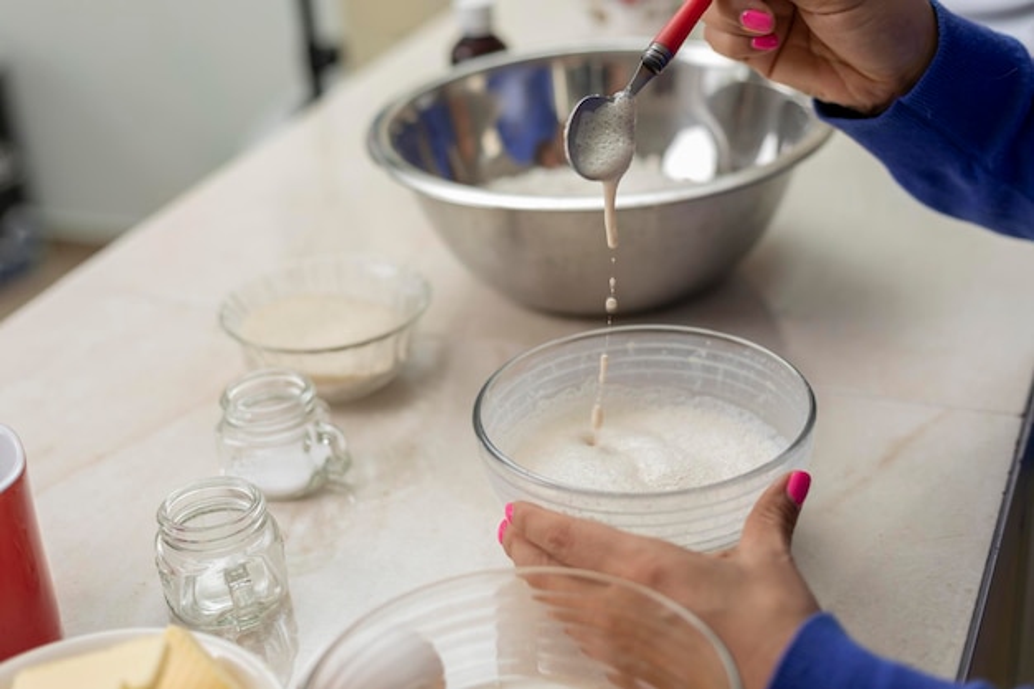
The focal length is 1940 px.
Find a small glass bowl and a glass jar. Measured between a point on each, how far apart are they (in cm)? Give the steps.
Small glass bowl: at (643, 445), depth ≈ 89.5 cm
Glass jar: at (227, 567), depth ≈ 84.5 cm
Gap across the image ≈ 19.1 cm
Depth gap = 89.5 - 84.5 = 5.0 cm
Total distance = √(gap across the image² + depth gap²) = √(19.1² + 5.0²) = 19.7 cm
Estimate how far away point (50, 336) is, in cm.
110.3
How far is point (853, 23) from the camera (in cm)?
96.7
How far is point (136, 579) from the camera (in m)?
0.886
